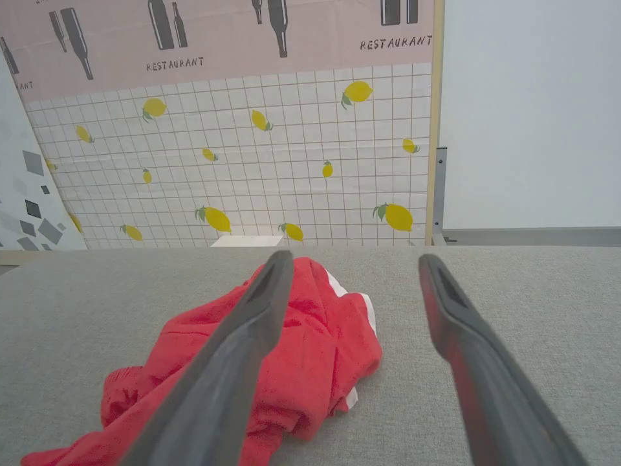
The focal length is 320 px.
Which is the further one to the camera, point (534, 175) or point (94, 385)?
point (534, 175)

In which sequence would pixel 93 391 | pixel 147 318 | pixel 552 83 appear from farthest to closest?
pixel 552 83, pixel 147 318, pixel 93 391

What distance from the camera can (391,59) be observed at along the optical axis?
2.497ft

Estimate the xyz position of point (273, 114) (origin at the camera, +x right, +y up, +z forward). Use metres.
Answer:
(-0.099, 0.325, 0.889)

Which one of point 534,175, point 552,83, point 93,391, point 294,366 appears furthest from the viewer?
point 534,175

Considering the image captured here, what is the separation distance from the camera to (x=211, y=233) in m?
1.12

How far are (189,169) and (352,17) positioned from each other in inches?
24.86

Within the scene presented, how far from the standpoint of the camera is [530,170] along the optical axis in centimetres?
91.6

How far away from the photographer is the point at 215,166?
99.8cm

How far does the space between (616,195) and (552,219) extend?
0.20 meters

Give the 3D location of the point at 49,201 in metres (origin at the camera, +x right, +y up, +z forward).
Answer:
(-0.929, 0.112, 1.215)

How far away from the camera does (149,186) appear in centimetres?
108.9

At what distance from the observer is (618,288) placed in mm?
297

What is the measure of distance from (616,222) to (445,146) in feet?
2.02

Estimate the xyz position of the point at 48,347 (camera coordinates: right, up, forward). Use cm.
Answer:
(-25.9, -11.4, 33.6)

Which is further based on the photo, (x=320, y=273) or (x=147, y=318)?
(x=147, y=318)

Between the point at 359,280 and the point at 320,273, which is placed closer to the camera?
the point at 320,273

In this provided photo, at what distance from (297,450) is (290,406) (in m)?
0.05

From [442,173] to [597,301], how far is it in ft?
2.42

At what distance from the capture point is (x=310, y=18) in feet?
2.51

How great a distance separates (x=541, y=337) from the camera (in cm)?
25.1

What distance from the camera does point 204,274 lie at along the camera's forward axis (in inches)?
16.98

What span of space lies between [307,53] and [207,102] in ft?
1.03
